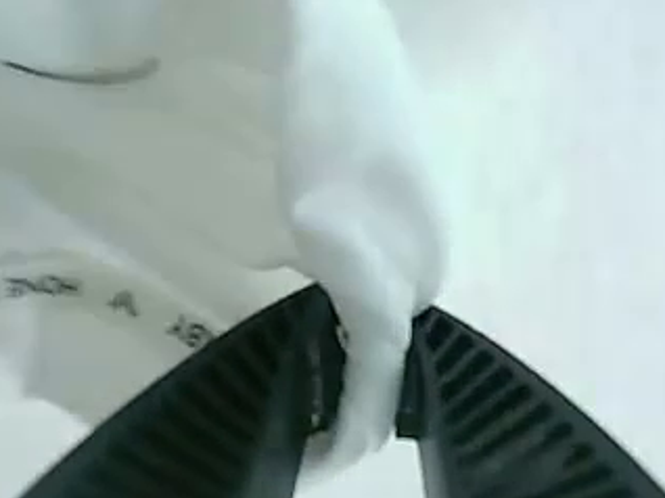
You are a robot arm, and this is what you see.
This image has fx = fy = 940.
So how far away from us is the spot at pixel <498, 164> in this picture (inches)? Reply in plain English.
Answer:
The spot at pixel <498, 164> appears at a camera distance of 6.4 inches.
which is nearer, the spot at pixel <580, 153> or the spot at pixel <444, 333>
Reply in plain English.
Answer:
Out of the spot at pixel <580, 153> and the spot at pixel <444, 333>, closest to the camera is the spot at pixel <444, 333>.
Say the depth of the spot at pixel <145, 180>. I need it in inches. Reply in plain English.
Answer:
In this image, the depth of the spot at pixel <145, 180> is roughly 5.9 inches.
